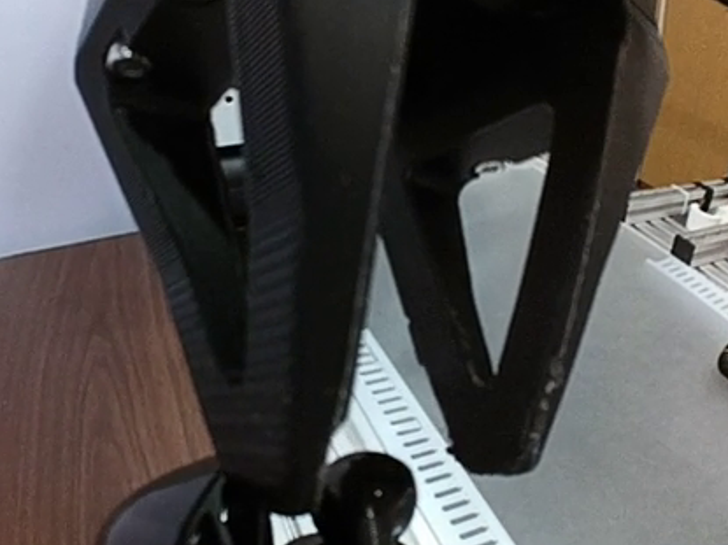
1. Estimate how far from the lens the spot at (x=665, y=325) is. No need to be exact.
50 centimetres.
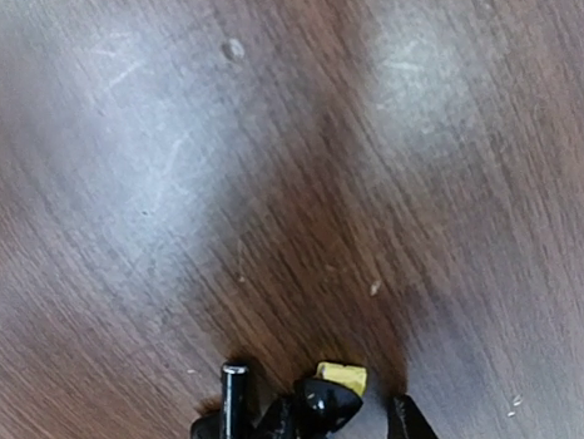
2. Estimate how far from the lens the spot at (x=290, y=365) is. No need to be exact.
9 centimetres.
